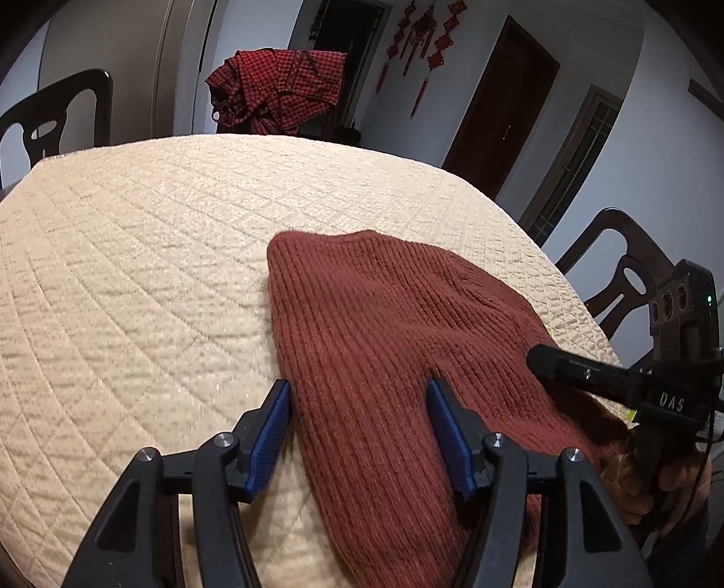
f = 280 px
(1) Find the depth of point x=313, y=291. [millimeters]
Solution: 151 mm
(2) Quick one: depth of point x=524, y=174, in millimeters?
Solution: 2102 mm
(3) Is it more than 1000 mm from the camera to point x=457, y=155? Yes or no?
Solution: yes
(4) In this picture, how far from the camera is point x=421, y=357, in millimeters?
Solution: 131 mm
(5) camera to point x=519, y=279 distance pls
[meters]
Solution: 0.300 m
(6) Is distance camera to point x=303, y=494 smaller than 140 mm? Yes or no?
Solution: yes
